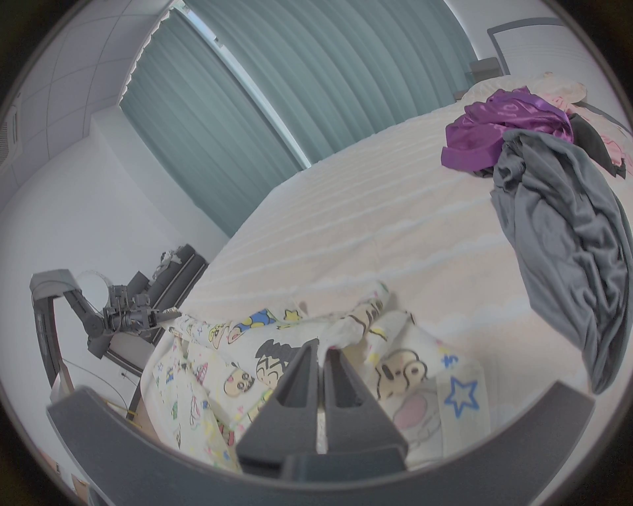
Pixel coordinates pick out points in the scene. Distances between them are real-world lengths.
How far does pixel (420,270) sit from pixel (332,180)?
502 mm
Please report the distance between the lens and pixel (420,270).
161 mm
camera to pixel (473,243) distance pls
141 mm
So how far away from us is pixel (172,217) in this picture?
1706 mm
Say how far pixel (358,219) is from pixel (473,243).
188 mm
